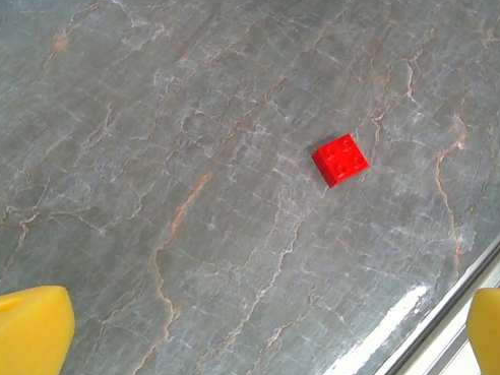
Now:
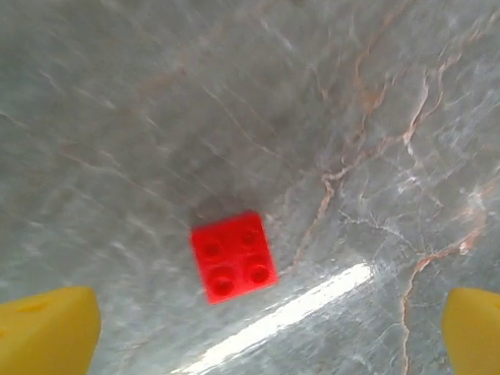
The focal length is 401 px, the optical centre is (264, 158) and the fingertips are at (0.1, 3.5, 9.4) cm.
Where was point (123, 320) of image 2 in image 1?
[289, 210]
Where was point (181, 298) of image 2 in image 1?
[316, 193]
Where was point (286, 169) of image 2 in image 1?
[351, 118]
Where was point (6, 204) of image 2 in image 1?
[214, 157]
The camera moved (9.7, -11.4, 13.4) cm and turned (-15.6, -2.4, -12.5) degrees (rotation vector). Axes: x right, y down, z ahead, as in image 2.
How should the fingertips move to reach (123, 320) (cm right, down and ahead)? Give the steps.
Same point in image 1: (289, 210)
Lens distortion: small
Without the rotation = (289, 210) rotated by (15.6, 2.4, 12.5) degrees = (306, 107)
Disparity in y = 107 - 320 = -213 px
Pixels from centre = 107 - 158 = -51 px
Depth = (focal length × move down - pixels from centre × move ahead) / disparity = (401 × (-11.4) - (-51) × 13.4) / (-213) = (-4571.4 - (-683.4)) / (-213) = -3888 / (-213) = 18.3 cm
Right of the camera = (x - centre x) × depth / focal length = (123 - 264) × 18.3 / 401 = -6.4 cm
Down from the camera = (y - centre y) × depth / focal length = (320 - 158) × 18.3 / 401 = 7.4 cm
From the fingertips = (right, down, depth) - fingertips = (-6.4, 7.4, 18.3) - (0.1, 3.5, 9.4) = (-6.5, 3.9, 8.9) cm
Would the fingertips close on that exact spot? no
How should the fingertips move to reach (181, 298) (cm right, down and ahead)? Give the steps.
Same point in image 1: (316, 193)
Lens distortion: small
Without the rotation = (316, 193) rotated by (15.6, 2.4, 12.5) degrees = (337, 96)
Disparity in y = 96 - 298 = -202 px
Pixels from centre = 96 - 158 = -62 px
Depth = (focal length × move down - pixels from centre × move ahead) / disparity = (401 × (-11.4) - (-62) × 13.4) / (-202) = (-4571.4 - (-830.8)) / (-202) = -3740.6 / (-202) = 18.5 cm
Right of the camera = (x - centre x) × depth / focal length = (181 - 264) × 18.5 / 401 = -3.8 cm
Down from the camera = (y - centre y) × depth / focal length = (298 - 158) × 18.5 / 401 = 6.5 cm
From the fingertips = (right, down, depth) - fingertips = (-3.8, 6.5, 18.5) - (0.1, 3.5, 9.4) = (-3.9, 3.0, 9.1) cm
Would the fingertips close on that exact spot? no
